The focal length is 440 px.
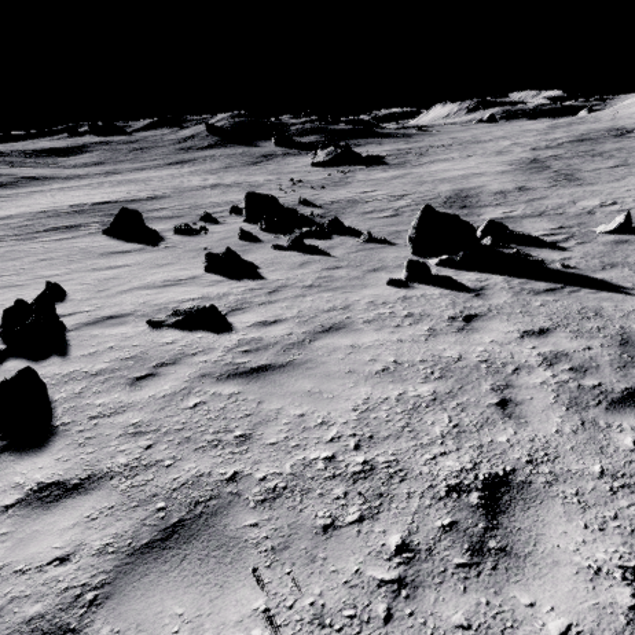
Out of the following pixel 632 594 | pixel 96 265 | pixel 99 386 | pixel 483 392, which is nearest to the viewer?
pixel 632 594

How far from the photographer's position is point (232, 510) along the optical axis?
10.5 ft

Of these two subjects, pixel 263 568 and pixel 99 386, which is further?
pixel 99 386

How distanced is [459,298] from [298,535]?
5.99 metres

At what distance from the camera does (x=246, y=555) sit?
2801 mm

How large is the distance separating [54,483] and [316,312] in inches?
187

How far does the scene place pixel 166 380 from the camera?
535cm

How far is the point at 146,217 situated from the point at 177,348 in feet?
63.8

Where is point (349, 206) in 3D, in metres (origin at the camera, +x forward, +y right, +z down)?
(21.70, 1.66, -5.53)

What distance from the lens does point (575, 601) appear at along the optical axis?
232 centimetres

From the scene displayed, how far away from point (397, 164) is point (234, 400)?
4333 centimetres

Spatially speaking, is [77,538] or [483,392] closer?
[77,538]

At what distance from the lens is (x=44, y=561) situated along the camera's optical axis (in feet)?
9.49

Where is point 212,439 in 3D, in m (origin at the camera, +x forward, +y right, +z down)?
(4.07, -0.94, 1.09)

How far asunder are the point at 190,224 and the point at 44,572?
62.2 feet

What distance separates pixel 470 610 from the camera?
2.33 meters

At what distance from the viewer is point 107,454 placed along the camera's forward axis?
396 cm

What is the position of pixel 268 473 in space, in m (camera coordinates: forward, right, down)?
(3.55, -0.38, 1.23)

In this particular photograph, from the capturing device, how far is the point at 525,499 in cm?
306

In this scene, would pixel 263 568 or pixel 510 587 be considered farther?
pixel 263 568

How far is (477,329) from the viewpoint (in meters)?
6.41

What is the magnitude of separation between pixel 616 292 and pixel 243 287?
7354mm

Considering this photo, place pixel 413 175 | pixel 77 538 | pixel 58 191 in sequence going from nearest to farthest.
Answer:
pixel 77 538, pixel 413 175, pixel 58 191
